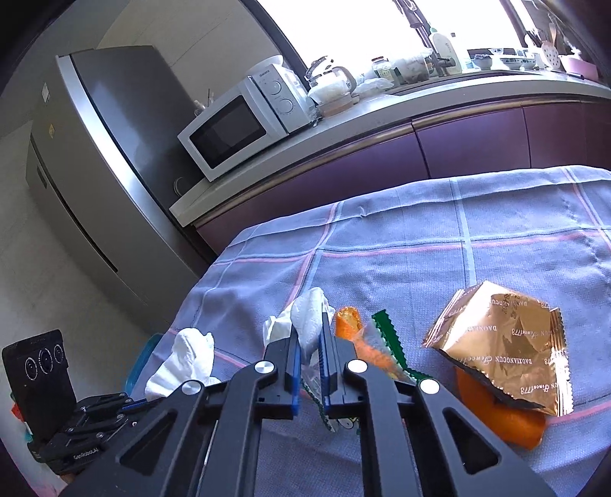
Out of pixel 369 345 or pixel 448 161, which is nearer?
pixel 369 345

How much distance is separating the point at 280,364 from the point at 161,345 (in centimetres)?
33.0

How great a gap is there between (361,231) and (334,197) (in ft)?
1.13

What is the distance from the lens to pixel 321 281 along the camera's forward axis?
243 mm

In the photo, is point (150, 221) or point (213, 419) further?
point (150, 221)

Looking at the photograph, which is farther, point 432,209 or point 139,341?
point 139,341

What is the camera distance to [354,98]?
0.69 meters

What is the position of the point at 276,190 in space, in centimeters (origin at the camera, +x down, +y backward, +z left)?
(-19.7, -60.0, 8.3)

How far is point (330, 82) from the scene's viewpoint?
628 millimetres

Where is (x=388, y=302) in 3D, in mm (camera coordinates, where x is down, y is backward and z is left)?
(31, -183, -66)

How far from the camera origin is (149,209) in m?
0.63

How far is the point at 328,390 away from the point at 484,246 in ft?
0.60

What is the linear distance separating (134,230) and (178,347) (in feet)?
2.41

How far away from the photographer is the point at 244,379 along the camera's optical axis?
0.07 meters

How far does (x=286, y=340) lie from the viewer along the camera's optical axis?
3.99 inches

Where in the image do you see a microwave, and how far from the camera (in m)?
(236, 130), 0.681 m

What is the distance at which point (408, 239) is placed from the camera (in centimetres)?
21.9

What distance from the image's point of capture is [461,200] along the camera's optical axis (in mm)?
212

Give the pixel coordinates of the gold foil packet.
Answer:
[508, 351]
